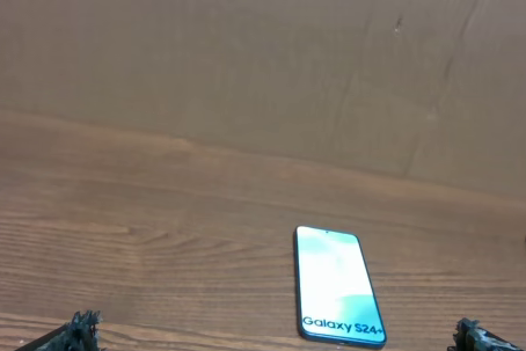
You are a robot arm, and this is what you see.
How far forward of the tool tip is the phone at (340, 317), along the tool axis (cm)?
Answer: Around 17.8 cm to go.
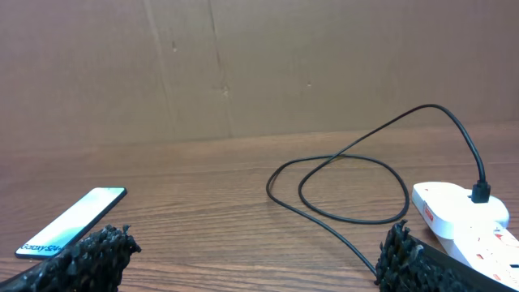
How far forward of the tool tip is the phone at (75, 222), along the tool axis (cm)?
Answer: Around 24.8 cm to go.
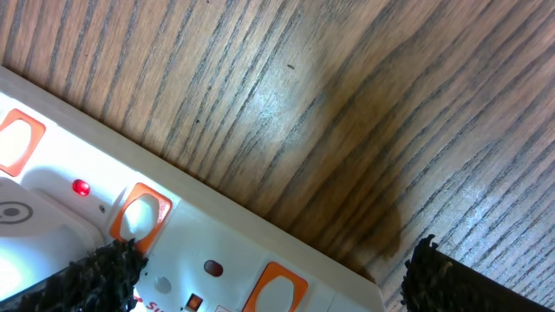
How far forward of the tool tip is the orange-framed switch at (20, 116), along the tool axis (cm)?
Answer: Around 2.7 cm to go.
